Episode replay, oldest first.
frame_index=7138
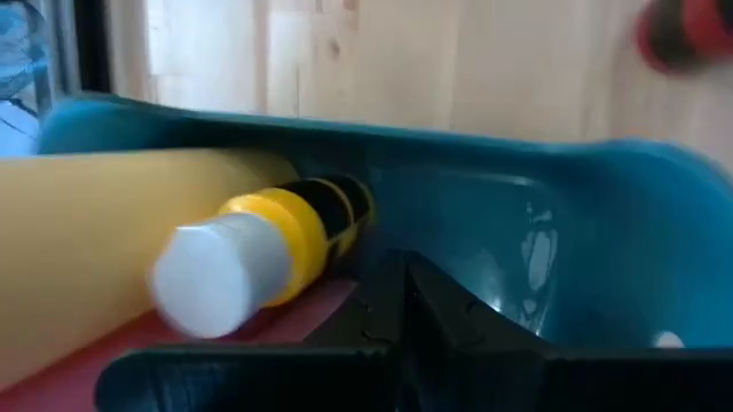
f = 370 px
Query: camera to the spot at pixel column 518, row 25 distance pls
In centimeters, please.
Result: 14.4 cm
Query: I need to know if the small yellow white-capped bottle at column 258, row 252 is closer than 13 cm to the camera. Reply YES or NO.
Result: YES
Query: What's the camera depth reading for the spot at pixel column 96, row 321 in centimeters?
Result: 8.2 cm
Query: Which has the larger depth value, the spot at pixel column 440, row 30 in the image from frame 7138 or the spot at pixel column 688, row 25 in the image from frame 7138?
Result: The spot at pixel column 440, row 30 in the image from frame 7138
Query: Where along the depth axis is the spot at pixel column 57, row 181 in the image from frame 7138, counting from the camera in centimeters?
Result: 8.0 cm
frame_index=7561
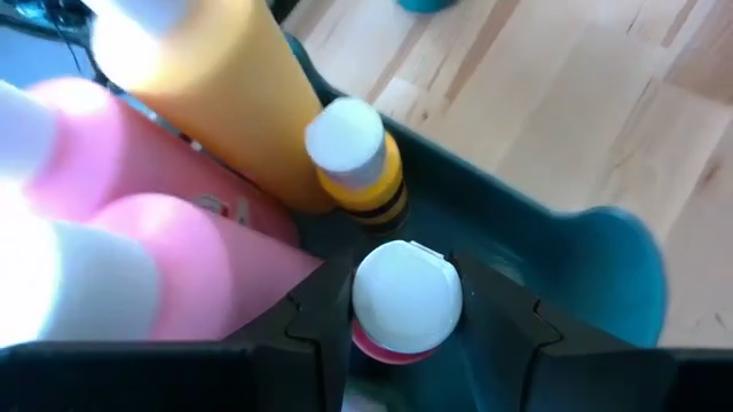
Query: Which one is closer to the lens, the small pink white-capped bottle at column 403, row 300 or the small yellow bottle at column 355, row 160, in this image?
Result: The small pink white-capped bottle
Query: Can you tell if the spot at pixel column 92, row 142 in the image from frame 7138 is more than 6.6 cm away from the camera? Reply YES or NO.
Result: YES
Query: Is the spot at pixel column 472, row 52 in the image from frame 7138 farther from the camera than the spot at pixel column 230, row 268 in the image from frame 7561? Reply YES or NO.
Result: YES
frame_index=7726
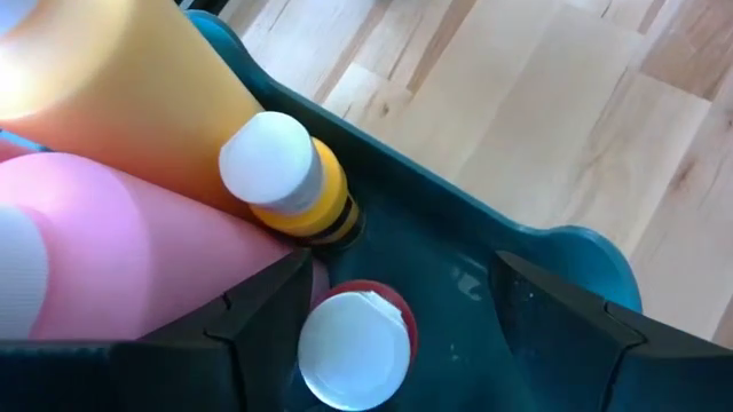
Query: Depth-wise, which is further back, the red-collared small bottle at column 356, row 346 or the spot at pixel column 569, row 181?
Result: The spot at pixel column 569, row 181
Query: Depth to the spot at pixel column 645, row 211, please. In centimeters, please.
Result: 18.2 cm
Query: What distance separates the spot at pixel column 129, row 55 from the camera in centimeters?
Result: 7.7 cm
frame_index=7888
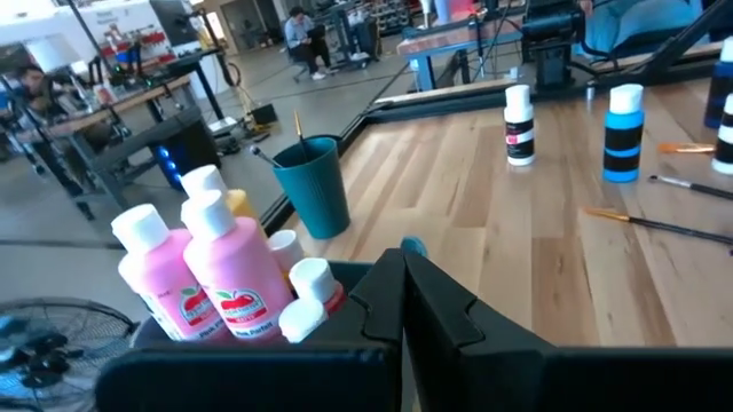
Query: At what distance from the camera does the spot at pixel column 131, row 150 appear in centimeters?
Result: 310.3 cm
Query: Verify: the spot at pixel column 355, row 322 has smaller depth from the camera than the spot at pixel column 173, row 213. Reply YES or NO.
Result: YES
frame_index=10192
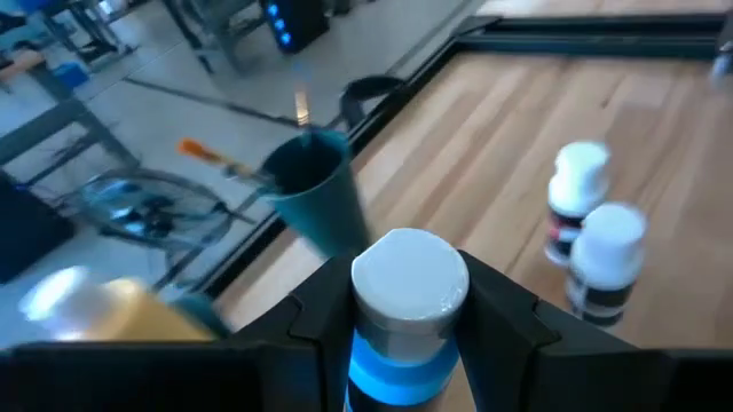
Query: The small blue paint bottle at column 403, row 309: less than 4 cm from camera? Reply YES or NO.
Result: NO
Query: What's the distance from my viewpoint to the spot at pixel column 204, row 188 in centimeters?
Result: 141.0 cm
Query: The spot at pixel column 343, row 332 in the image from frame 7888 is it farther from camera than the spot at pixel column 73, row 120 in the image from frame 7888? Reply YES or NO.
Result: NO
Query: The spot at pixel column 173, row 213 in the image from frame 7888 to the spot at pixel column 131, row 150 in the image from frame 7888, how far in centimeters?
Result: 70.1 cm
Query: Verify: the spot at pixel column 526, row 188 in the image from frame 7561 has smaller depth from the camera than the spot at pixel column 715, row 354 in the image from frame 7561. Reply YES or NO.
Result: NO
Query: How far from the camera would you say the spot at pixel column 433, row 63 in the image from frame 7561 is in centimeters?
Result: 24.0 cm
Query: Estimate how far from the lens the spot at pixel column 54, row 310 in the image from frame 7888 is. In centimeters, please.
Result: 119.1 cm
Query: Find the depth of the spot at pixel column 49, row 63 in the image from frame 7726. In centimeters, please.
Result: 6.9 cm
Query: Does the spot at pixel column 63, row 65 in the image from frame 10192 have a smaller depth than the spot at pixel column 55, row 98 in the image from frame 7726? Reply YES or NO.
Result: NO
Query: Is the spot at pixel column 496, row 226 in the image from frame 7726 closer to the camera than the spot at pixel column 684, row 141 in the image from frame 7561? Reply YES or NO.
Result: YES
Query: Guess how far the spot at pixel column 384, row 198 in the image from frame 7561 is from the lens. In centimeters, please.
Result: 15.0 cm
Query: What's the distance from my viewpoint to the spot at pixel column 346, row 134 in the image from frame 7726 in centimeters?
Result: 15.7 cm
